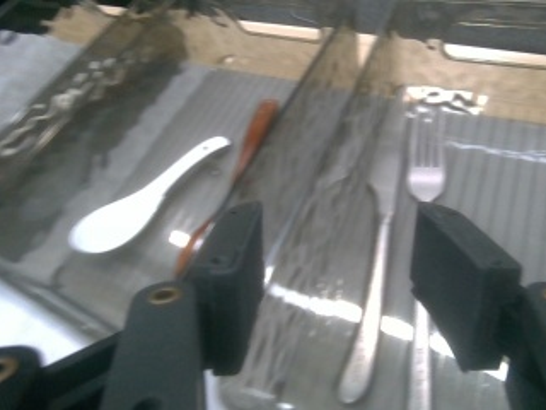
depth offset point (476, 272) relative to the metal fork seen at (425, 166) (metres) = -0.188
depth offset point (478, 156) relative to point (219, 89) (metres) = -0.103
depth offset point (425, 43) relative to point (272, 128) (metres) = 0.050
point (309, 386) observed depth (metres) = 0.204
